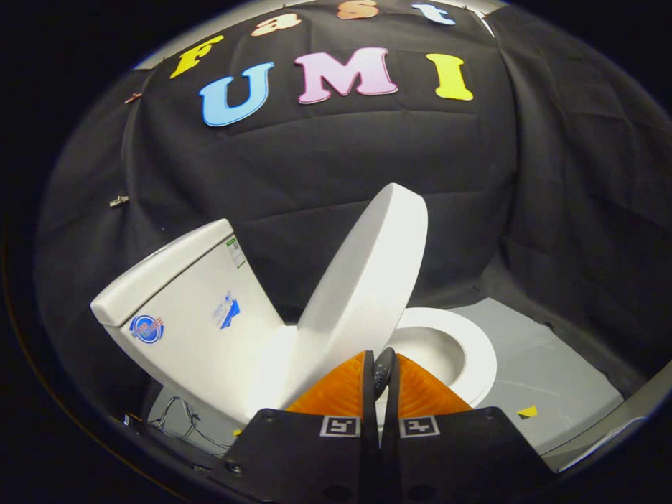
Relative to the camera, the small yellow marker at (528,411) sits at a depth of 302 mm.
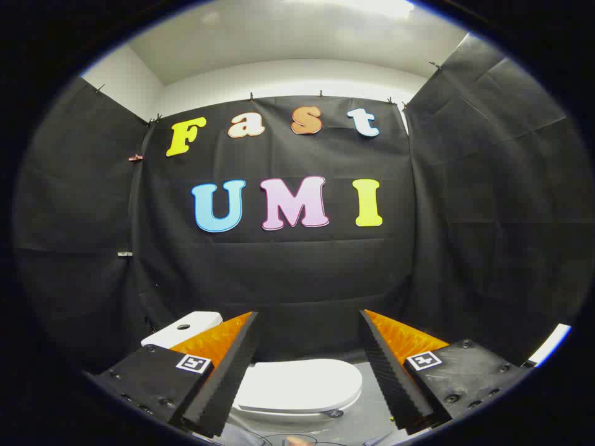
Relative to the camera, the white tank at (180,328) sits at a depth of 472 mm.
